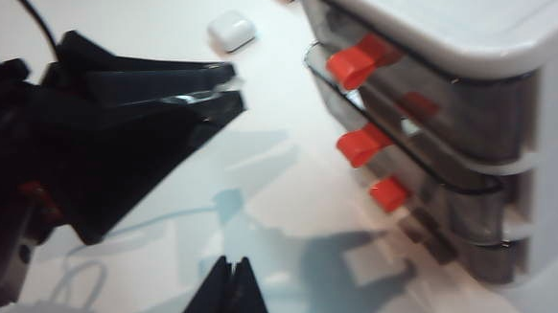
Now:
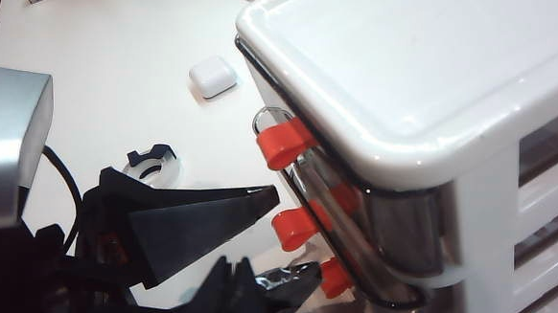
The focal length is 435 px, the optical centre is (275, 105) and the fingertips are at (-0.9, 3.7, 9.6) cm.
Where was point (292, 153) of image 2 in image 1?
[361, 74]
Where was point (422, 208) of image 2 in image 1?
[508, 95]
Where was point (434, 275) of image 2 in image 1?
[511, 161]
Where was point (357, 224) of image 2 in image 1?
[430, 128]
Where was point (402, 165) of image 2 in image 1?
[494, 55]
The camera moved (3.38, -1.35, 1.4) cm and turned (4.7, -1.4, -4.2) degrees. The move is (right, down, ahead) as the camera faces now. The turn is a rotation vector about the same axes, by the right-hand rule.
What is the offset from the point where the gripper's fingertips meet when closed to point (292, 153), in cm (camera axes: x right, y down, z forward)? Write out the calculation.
Match in image 1: (361, 74)
Lens distortion: small
Without the rotation = (361, 74) rotated by (-4.7, 1.4, 4.2) degrees = (373, 116)
Parallax in x = 373 - 292 = 81 px
Pixels from centre = 373 - 275 = 98 px
Depth = (focal length * move right - pixels from centre * move ahead) / parallax = (435 * 3.38 - 98 * 1.4) / 81 = (1470.3 - 137.2) / 81 = 1333.1 / 81 = 16.5 cm
Right of the camera = (x - centre x) * depth / focal length = (292 - 275) * 16.5 / 435 = 0.6 cm
Down from the camera = (y - centre y) * depth / focal length = (153 - 105) * 16.5 / 435 = 1.8 cm
Offset = (right, down, depth) - fingertips = (0.6, 1.8, 16.5) - (-0.9, 3.7, 9.6) = (1.5, -1.9, 6.9) cm
If I closed now, would that point be between the fingertips? no
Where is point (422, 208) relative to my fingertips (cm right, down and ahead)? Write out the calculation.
Match in image 1: (508, 95)
Lens distortion: small
Without the rotation = (508, 95) rotated by (-4.7, 1.4, 4.2) degrees = (521, 149)
Parallax in x = 521 - 422 = 99 px
Pixels from centre = 521 - 275 = 246 px
Depth = (focal length * move right - pixels from centre * move ahead) / parallax = (435 * 3.38 - 246 * 1.4) / 99 = (1470.3 - 344.4) / 99 = 1125.9 / 99 = 11.4 cm
Right of the camera = (x - centre x) * depth / focal length = (422 - 275) * 11.4 / 435 = 3.9 cm
Down from the camera = (y - centre y) * depth / focal length = (208 - 105) * 11.4 / 435 = 2.7 cm
Offset = (right, down, depth) - fingertips = (3.9, 2.7, 11.4) - (-0.9, 3.7, 9.6) = (4.8, -1.0, 1.8) cm
If I closed now, would that point be between the fingertips? no
